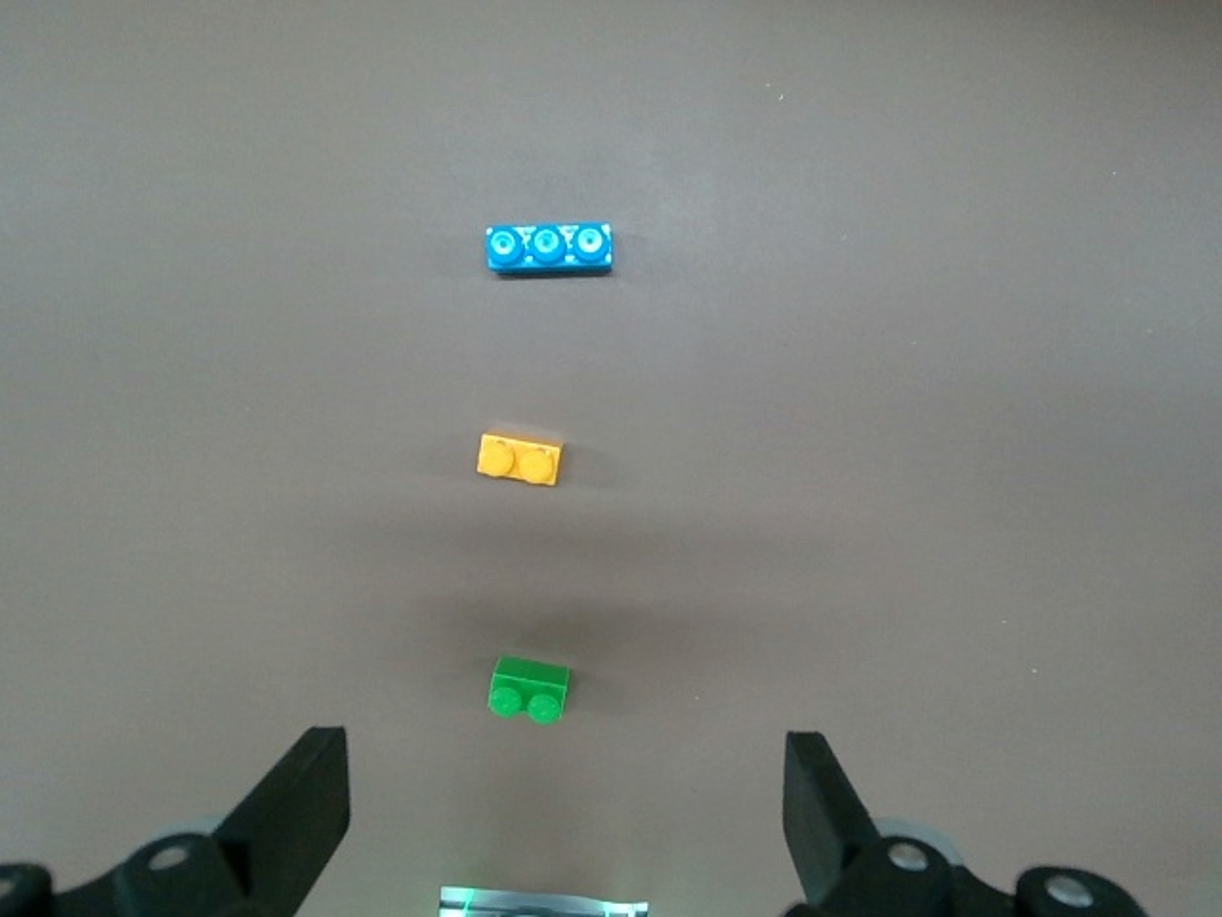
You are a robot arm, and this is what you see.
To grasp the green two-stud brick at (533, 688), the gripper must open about 6.3 cm.
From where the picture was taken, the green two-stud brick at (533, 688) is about 61.4 cm away.
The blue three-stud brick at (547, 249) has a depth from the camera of 54.8 cm.
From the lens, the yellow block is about 57.7 cm away.
